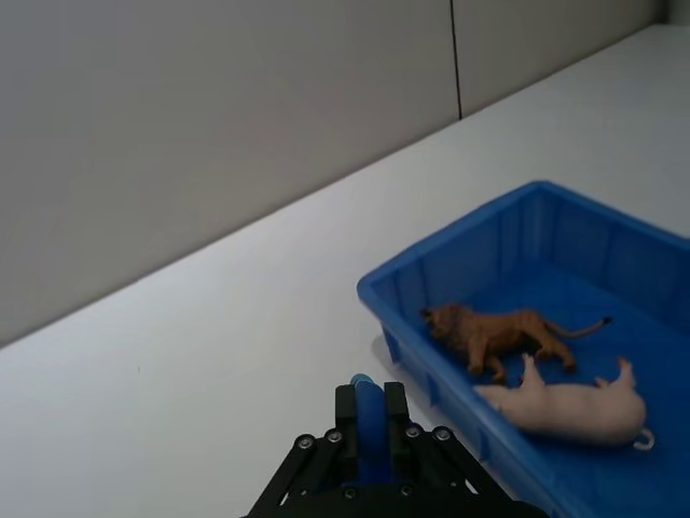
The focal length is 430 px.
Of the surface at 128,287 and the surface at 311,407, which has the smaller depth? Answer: surface at 311,407
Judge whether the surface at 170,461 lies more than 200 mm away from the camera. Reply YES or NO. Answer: YES
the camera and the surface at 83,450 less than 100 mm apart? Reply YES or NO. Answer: NO
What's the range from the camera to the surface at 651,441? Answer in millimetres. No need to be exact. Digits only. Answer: 231
